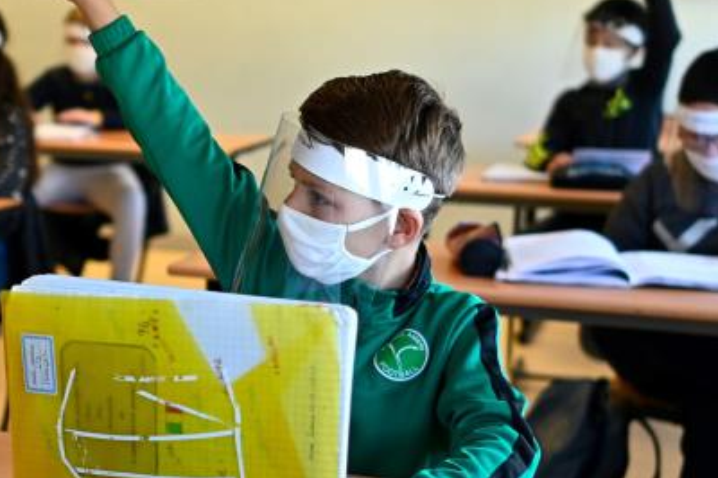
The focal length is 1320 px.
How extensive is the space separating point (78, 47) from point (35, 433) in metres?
4.46

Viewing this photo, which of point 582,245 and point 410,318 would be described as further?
point 582,245

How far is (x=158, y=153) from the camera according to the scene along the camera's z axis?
1.66m

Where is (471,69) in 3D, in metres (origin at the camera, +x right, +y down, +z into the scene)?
(0.50, -0.77, 6.06)

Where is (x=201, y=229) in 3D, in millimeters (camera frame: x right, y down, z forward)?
(-199, -12, 1668)

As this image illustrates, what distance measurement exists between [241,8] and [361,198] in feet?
16.5

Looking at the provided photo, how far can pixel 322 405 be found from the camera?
1.13 m

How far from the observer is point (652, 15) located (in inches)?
157

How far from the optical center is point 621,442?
8.32 feet

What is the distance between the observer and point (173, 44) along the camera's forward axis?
21.0ft

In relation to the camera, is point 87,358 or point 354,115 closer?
point 87,358

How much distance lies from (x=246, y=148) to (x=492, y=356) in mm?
3058

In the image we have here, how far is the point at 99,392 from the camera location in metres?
1.16

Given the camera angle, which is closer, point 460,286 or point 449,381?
point 449,381

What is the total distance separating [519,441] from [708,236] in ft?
5.19

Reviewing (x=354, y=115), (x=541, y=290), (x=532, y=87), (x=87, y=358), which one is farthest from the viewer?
(x=532, y=87)

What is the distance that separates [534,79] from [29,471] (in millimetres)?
4978

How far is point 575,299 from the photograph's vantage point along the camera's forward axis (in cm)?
242

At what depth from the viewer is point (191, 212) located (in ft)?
5.50

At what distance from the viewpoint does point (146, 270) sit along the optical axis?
18.8 ft

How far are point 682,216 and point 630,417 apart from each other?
0.45 m

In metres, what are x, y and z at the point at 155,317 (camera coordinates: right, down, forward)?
(-0.18, 0.07, 1.13)

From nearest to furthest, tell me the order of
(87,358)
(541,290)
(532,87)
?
(87,358), (541,290), (532,87)
